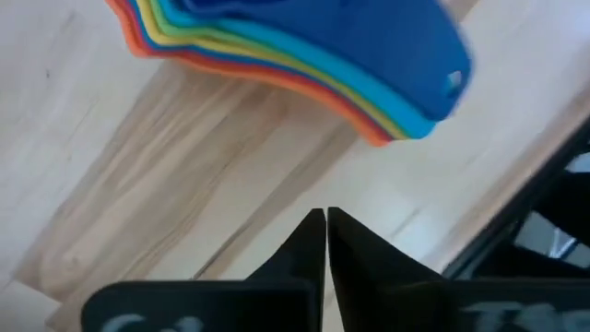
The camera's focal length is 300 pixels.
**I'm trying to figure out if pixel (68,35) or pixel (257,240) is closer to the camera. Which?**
Pixel (68,35) is closest.

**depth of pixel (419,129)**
Around 12.7 centimetres.

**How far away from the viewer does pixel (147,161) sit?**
14.4 centimetres or so.

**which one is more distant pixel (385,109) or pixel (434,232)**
Pixel (434,232) is further away.

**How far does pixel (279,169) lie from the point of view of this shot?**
Looks like 16.7 centimetres.

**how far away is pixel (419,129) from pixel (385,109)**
About 2.0 centimetres.

